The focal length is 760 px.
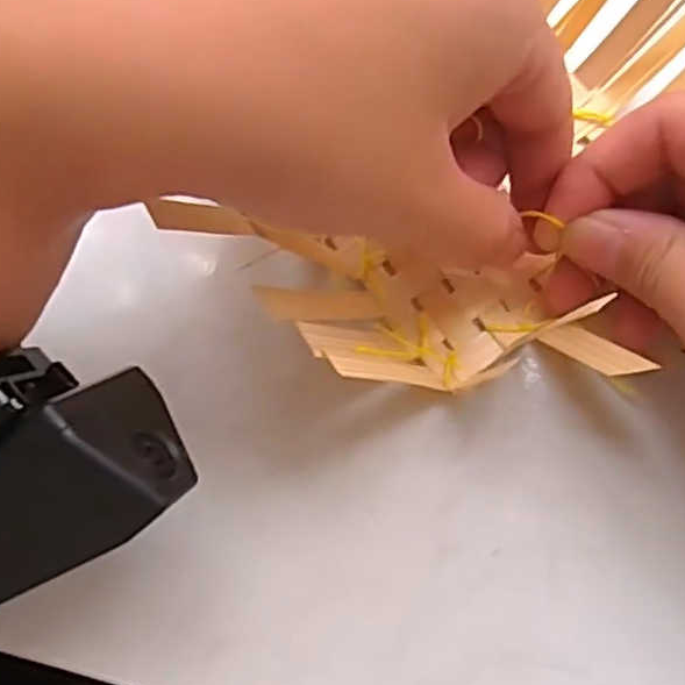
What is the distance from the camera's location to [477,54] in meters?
0.145

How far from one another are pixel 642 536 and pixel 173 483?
0.119 m

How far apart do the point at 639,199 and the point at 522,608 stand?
0.354ft

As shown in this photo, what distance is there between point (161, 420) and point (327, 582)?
0.063 metres

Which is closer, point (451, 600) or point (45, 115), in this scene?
point (45, 115)

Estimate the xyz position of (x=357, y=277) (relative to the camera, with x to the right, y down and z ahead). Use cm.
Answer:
(0.5, -1.9, 21.5)

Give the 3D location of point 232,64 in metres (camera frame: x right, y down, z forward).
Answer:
(-0.017, -0.045, 0.122)

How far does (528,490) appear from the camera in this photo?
197 mm

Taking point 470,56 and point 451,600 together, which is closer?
point 470,56

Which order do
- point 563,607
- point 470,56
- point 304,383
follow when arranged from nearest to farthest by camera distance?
point 470,56 < point 563,607 < point 304,383

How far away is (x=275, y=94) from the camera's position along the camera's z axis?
0.126m

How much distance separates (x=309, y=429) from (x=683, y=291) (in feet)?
0.329

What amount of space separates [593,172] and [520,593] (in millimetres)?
107

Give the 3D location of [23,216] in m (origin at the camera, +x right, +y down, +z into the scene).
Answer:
(-0.052, -0.021, 0.129)

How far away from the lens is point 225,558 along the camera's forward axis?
194 millimetres

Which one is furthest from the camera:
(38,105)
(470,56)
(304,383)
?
(304,383)

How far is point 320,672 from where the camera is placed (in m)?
0.185

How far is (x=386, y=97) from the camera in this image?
0.444ft

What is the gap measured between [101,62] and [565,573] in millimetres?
156

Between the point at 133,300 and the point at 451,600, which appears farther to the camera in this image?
the point at 133,300

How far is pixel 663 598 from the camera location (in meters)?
0.187

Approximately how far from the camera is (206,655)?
7.33 inches

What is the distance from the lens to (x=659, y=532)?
7.55 inches
